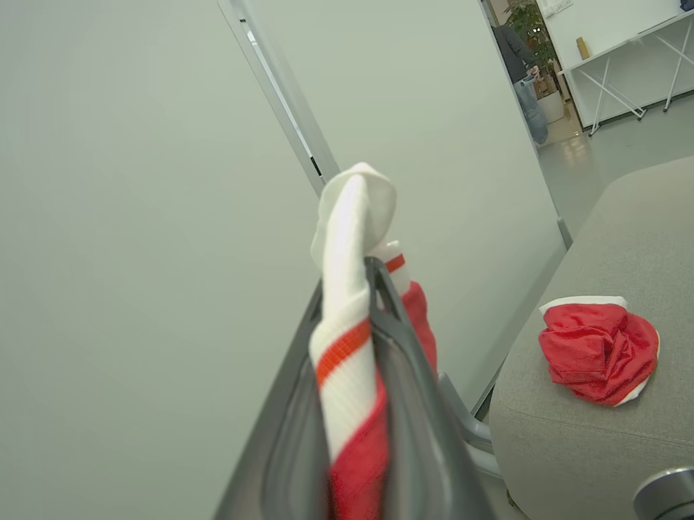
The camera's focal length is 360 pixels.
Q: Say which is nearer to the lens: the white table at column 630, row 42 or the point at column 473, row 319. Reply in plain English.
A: Between the white table at column 630, row 42 and the point at column 473, row 319, the one that comes first in depth is the point at column 473, row 319.
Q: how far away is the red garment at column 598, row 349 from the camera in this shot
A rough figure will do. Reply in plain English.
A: The camera sees the red garment at column 598, row 349 at a depth of 19 in.
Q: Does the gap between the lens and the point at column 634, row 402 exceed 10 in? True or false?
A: true
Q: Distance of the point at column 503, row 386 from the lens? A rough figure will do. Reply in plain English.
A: Along the camera's viewing axis, the point at column 503, row 386 is 24 in out.
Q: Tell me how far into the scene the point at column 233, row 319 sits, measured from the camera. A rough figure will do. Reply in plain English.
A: The camera is separated from the point at column 233, row 319 by 23 in.
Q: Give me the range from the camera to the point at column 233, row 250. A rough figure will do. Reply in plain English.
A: From where the picture was taken, the point at column 233, row 250 is about 24 in away.
